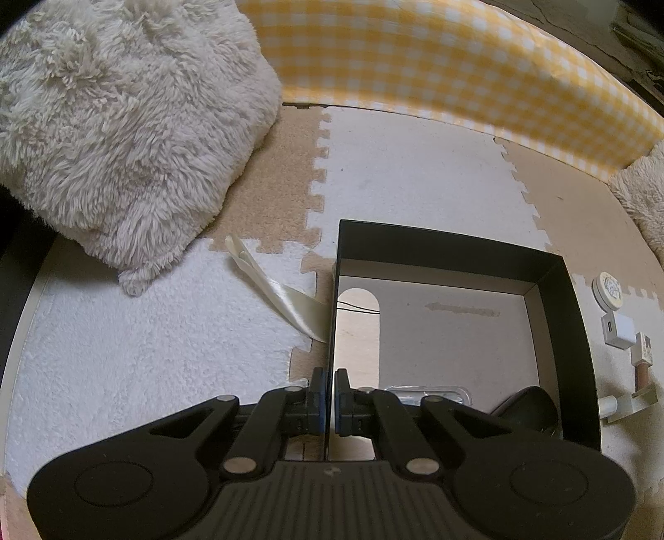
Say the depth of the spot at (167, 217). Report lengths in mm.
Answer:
219 millimeters
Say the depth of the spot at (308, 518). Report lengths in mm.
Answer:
44 millimeters
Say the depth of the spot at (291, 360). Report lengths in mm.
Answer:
224 millimeters
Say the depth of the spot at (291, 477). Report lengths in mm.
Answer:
55 millimeters
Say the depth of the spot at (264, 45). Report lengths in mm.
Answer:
312 millimeters
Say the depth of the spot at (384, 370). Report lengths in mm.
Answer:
222 millimeters
